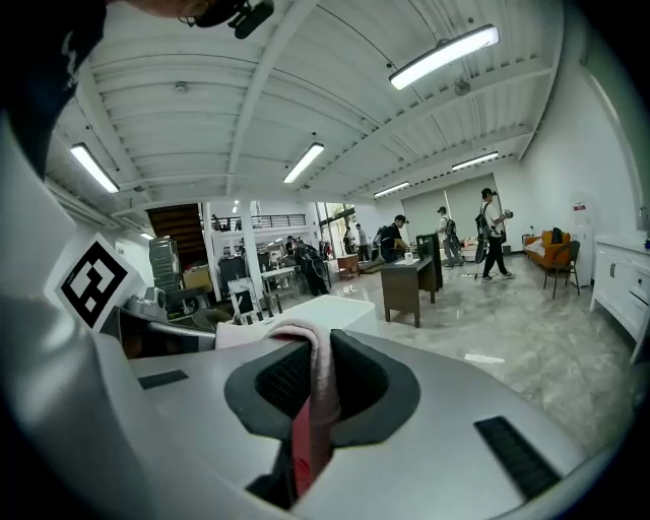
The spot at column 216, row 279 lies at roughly 3.2m from the camera.
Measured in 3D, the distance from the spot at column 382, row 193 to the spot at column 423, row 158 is 1.6m.
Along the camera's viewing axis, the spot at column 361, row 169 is 3.5m out.
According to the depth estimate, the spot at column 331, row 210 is 5.0m from the camera.
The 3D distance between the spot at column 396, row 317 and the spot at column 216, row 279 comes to 3.8m.
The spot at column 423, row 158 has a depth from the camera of 3.0m.
